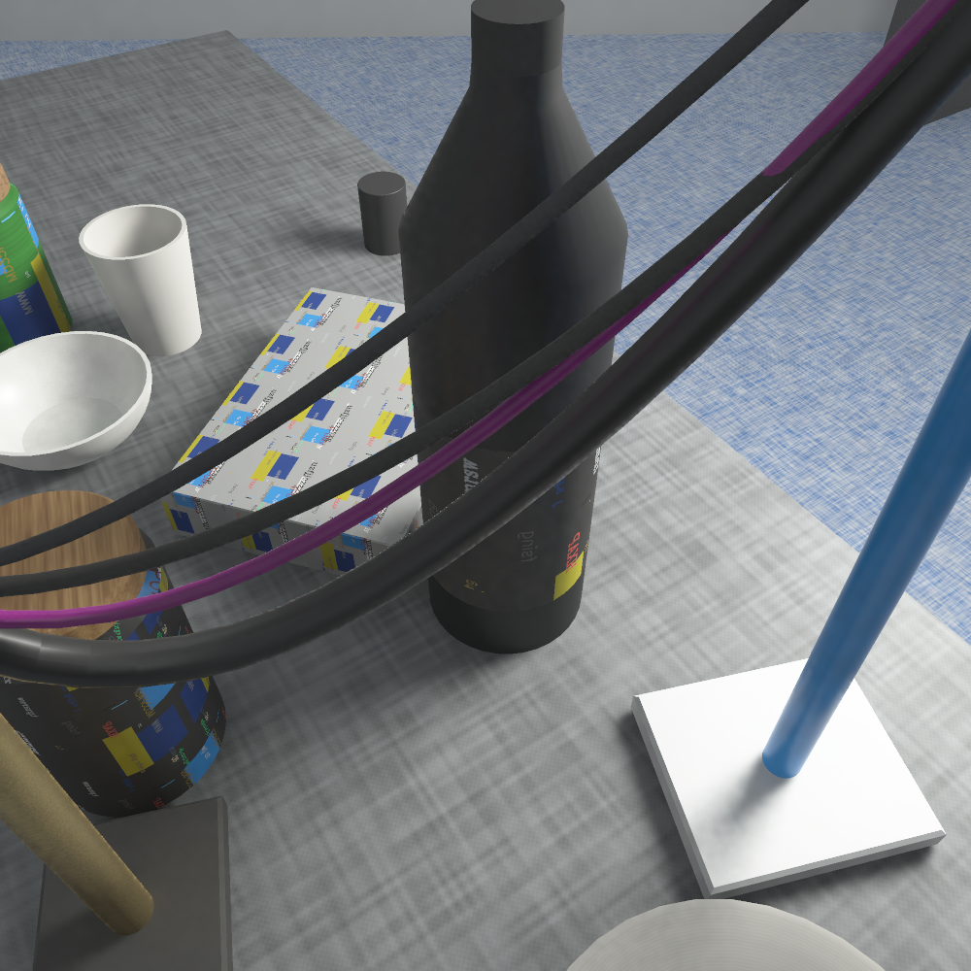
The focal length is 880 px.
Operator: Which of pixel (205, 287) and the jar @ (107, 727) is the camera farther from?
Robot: pixel (205, 287)
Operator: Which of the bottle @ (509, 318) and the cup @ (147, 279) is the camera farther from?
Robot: the cup
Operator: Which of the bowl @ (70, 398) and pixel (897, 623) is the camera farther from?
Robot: the bowl @ (70, 398)
